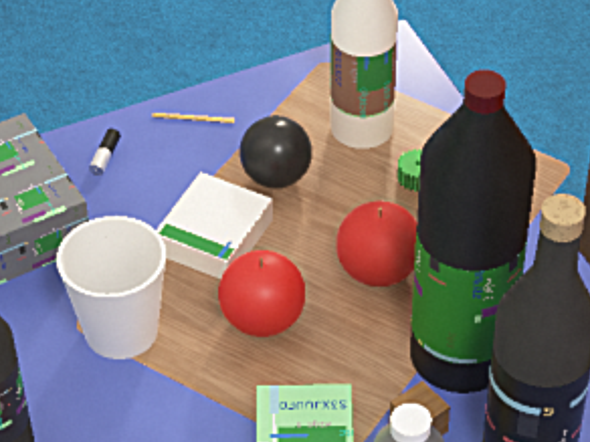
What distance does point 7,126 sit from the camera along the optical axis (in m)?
1.676

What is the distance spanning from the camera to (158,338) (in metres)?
1.581

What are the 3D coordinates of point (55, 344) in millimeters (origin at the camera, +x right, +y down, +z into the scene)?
(-205, 106, 1578)

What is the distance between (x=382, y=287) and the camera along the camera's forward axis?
1.617m

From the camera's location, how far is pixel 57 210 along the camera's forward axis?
160.4 centimetres

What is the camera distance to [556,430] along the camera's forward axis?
1.393 metres

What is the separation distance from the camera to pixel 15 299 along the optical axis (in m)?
1.613

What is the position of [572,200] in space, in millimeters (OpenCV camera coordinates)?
(192, -14, 1271)

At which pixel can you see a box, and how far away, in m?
(304, 440), 1.468 m

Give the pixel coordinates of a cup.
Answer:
(114,269)

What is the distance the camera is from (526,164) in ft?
4.513

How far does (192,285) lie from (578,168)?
1.432 m

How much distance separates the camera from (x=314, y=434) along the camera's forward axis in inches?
57.94
